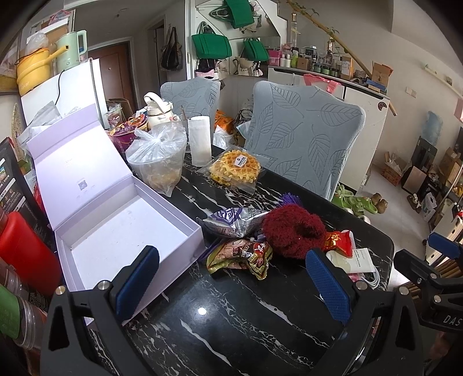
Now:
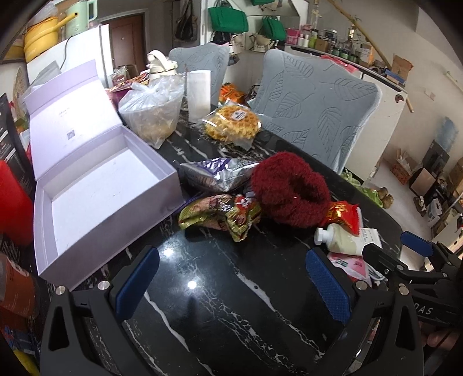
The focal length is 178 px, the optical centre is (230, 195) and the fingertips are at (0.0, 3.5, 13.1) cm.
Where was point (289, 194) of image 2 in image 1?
[294, 237]
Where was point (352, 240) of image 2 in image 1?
[346, 261]
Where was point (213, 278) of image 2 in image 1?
[241, 307]
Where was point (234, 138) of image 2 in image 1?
[238, 183]
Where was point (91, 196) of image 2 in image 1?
[114, 246]
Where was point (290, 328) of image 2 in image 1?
[305, 336]
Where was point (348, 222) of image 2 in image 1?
[342, 248]
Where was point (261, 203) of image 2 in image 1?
[272, 245]
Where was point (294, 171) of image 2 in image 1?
[297, 220]
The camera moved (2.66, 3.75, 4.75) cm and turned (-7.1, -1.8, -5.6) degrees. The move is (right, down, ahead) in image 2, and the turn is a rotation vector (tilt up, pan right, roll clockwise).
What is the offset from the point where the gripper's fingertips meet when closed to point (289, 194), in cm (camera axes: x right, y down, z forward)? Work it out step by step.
In image 1: (294, 237)
Lens distortion: too large to triangulate
Depth by eye ≈ 17.6 cm
Right of the camera ≈ 6.1 cm
Down from the camera ≈ -0.2 cm
From the fingertips = (right, down, depth) - fingertips = (6.1, -0.2, 17.6) - (0.0, 3.5, 13.1) = (6.1, -3.7, 4.5) cm
Is that point where the fingertips would close? no
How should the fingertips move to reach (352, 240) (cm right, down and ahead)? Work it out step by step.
In image 1: (346, 261)
Lens distortion: too large to triangulate
Depth by eye ≈ 18.0 cm
Right of the camera ≈ 15.2 cm
Down from the camera ≈ 5.6 cm
From the fingertips = (right, down, depth) - fingertips = (15.2, 5.6, 18.0) - (0.0, 3.5, 13.1) = (15.2, 2.1, 4.9) cm
Is that point where the fingertips would close? no
